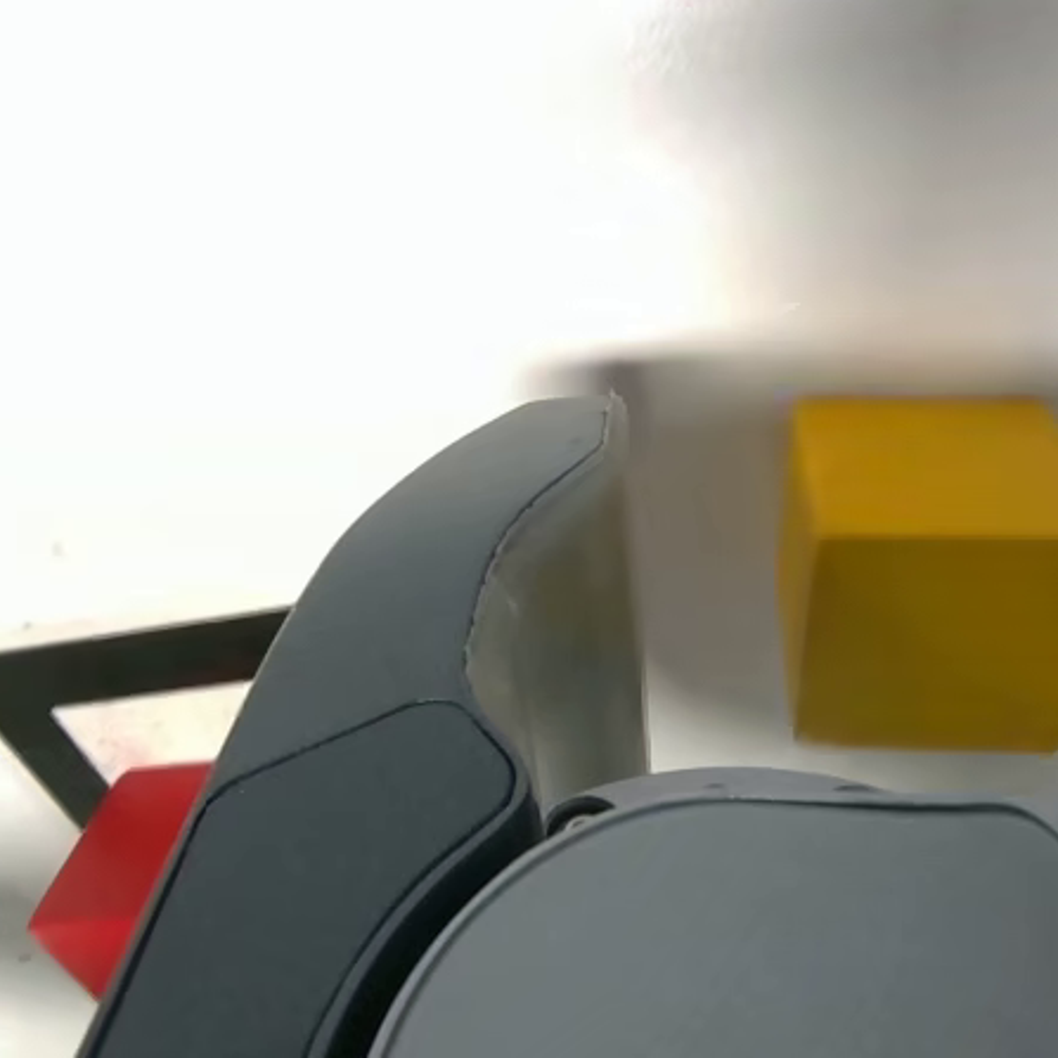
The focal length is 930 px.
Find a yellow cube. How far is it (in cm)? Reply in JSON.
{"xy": [950, 536], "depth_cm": 11.5}
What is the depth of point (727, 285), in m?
0.145
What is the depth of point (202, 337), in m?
0.156
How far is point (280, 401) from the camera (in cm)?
16.2
